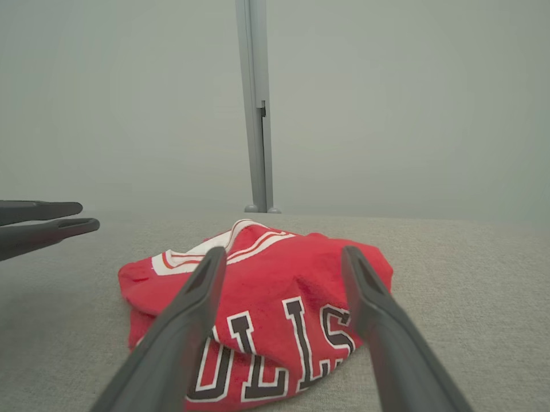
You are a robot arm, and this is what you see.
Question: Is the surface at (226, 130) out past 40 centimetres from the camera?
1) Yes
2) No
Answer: 1

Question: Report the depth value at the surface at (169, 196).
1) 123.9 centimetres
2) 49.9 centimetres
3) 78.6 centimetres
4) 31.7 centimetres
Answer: 3

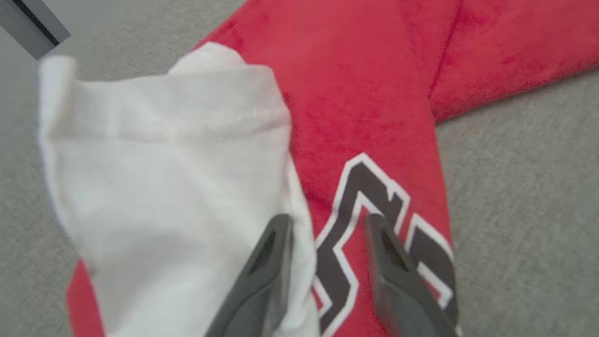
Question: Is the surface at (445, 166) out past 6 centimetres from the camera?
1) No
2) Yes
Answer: 2

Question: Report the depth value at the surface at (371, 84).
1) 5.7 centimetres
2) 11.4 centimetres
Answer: 2

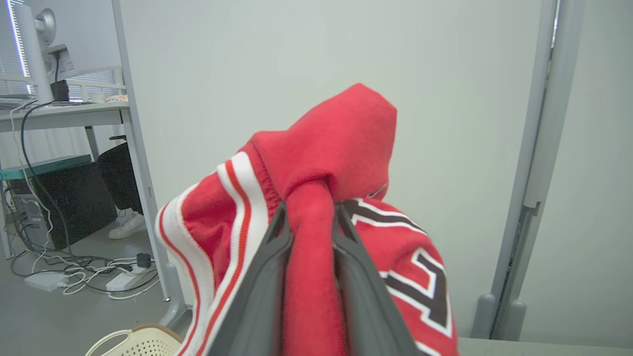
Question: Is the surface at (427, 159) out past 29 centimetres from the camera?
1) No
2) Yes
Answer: 2

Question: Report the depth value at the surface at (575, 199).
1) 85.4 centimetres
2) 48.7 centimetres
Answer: 2

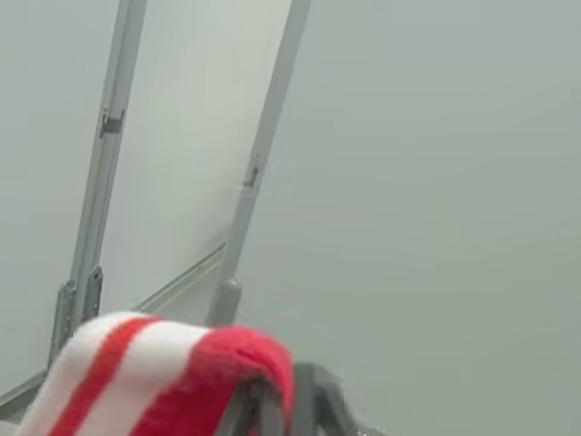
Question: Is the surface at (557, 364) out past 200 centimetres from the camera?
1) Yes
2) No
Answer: 2

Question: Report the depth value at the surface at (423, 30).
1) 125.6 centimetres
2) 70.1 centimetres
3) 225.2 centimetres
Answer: 2

